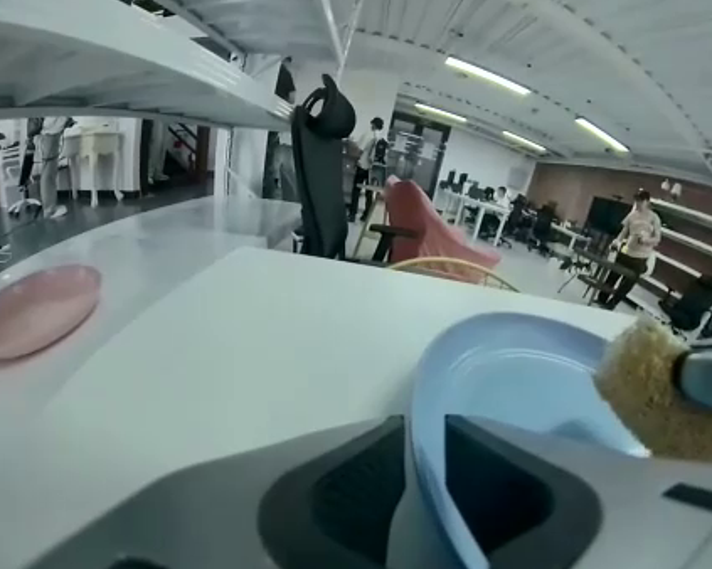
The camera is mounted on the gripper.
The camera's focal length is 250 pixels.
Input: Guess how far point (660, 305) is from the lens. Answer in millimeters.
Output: Approximately 1722 millimeters
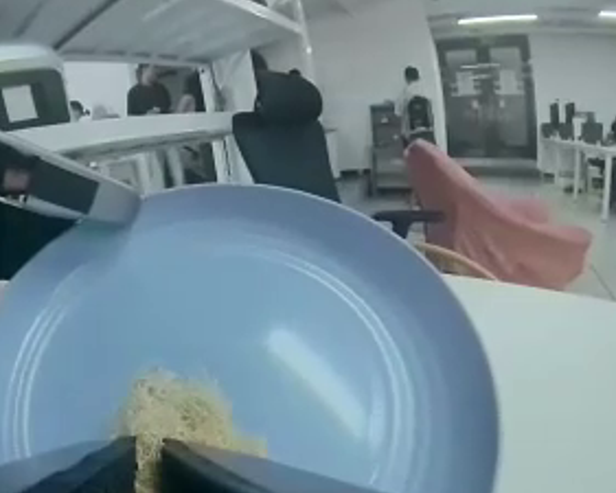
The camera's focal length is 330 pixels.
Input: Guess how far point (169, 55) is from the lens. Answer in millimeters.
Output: Approximately 1415 millimeters
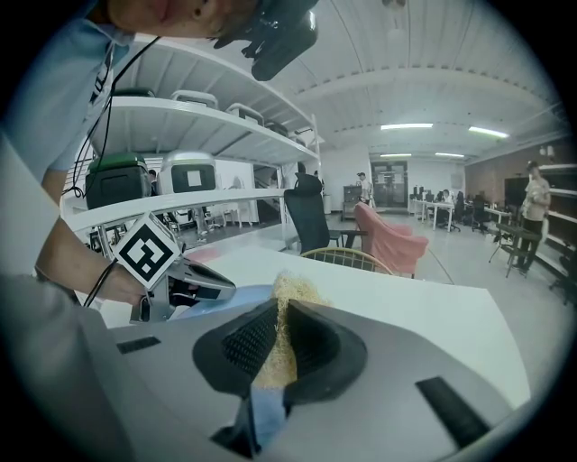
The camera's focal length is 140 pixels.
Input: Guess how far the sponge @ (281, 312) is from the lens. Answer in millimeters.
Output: Approximately 105 millimeters
